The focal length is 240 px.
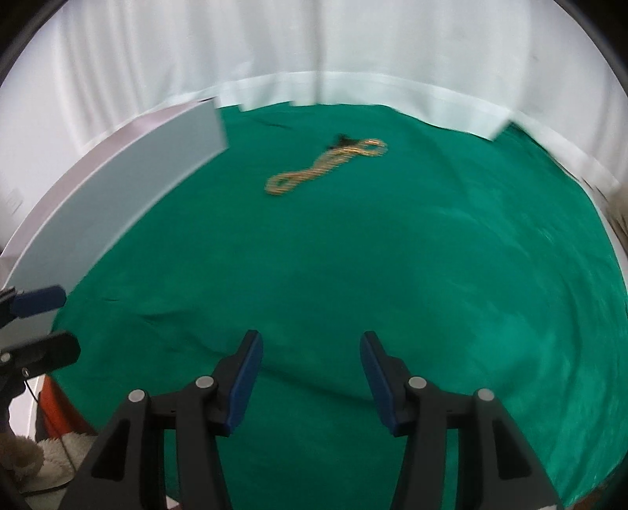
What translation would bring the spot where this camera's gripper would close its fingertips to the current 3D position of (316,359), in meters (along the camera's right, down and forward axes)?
(0.003, 0.021, 0.017)

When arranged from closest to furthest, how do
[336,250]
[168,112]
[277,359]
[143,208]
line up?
1. [277,359]
2. [336,250]
3. [143,208]
4. [168,112]

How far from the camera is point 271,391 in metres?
0.135

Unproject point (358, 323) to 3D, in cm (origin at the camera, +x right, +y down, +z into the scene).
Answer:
(3.3, 3.7, 16.0)

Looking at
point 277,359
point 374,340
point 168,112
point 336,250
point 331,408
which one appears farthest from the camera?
point 168,112

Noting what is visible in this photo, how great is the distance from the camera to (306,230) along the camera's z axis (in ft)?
0.714

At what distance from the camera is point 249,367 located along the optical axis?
8.1 centimetres

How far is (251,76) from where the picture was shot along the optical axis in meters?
0.437

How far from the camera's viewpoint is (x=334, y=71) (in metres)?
0.396

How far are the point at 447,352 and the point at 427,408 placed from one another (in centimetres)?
10.0

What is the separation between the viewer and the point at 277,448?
113 millimetres

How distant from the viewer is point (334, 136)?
13.49 inches

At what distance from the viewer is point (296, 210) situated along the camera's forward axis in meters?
0.236

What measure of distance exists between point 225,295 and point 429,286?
159 millimetres

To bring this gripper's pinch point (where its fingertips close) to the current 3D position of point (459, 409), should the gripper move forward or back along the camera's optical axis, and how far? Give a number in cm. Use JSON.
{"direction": "back", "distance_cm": 6.9}

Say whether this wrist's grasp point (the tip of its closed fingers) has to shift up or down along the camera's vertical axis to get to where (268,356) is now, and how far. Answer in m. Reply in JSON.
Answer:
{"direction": "down", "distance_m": 0.021}

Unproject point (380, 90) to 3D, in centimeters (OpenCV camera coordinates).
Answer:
(15.5, -39.8, 41.5)

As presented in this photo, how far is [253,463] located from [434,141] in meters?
0.413

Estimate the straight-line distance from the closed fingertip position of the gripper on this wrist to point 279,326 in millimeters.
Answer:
40

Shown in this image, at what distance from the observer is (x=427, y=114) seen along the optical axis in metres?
0.382

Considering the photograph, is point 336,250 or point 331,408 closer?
point 331,408

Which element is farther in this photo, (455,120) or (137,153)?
(455,120)

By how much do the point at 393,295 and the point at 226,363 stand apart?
129mm

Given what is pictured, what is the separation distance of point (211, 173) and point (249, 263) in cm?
19.3

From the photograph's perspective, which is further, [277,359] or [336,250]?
[336,250]

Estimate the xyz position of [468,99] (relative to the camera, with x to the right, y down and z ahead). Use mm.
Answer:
(317, -340, 318)

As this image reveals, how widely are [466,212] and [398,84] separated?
0.375 meters
